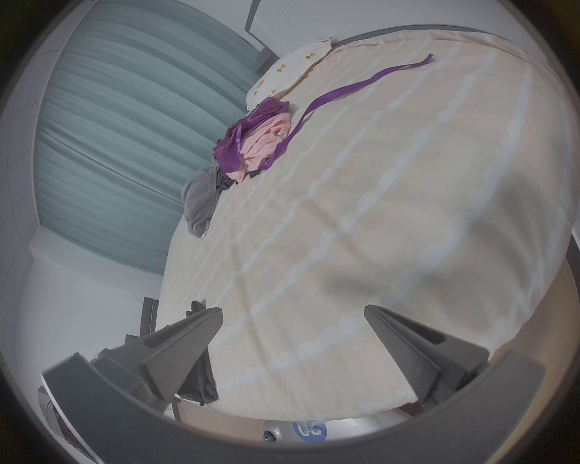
How far does the camera sit from the point at (180, 171)? Answer in a sentence.

The point at (180, 171) sits 1.359 m from the camera.

The point at (295, 358) nearer to the lens than the point at (263, 255)? (yes/no)

yes

What's the spatial distance between the point at (263, 255) and the point at (180, 171)? Answer in a sentence.

The direct distance between the point at (263, 255) and the point at (180, 171) works out to 1.710 m.

Could you check if the point at (247, 283) is closer to the camera than 0.11 m? (yes/no)

no

